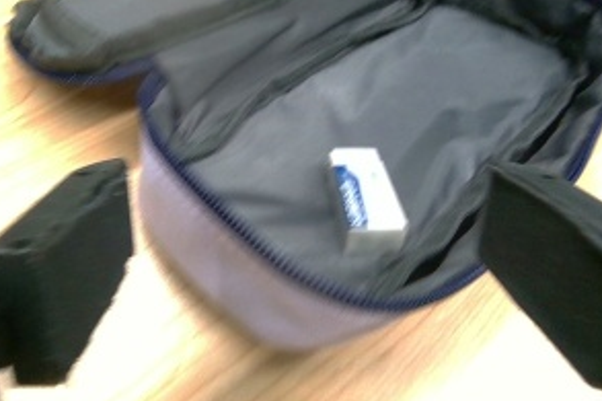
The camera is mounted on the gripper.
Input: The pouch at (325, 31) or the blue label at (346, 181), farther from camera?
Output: the pouch
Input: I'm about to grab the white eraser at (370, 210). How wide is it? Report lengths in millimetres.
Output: approximately 19 millimetres
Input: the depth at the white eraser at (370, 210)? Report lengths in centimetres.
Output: approximately 14.3 centimetres
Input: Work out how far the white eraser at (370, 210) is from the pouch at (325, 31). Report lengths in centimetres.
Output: approximately 10.5 centimetres
